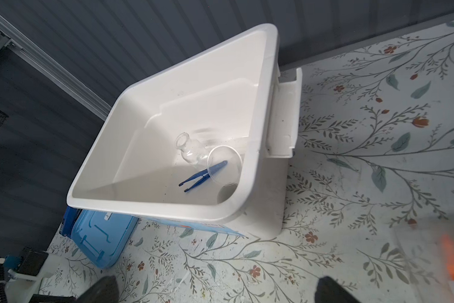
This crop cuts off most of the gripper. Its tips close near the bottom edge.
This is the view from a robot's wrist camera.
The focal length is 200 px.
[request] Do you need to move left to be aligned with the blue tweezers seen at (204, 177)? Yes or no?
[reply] Yes.
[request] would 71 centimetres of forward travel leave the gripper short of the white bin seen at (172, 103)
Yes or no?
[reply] No.
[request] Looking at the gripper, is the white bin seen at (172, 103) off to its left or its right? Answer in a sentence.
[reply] From the hand's current position, the white bin seen at (172, 103) is to the left.
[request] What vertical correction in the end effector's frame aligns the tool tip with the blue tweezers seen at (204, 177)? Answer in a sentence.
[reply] For the arm to point straight at the blue tweezers seen at (204, 177), its up/down shift in the gripper frame is 0.112 metres down.
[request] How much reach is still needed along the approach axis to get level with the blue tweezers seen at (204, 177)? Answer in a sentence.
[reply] Depth-wise, along the approach, the blue tweezers seen at (204, 177) lies in front of the fingers by 0.311 metres.
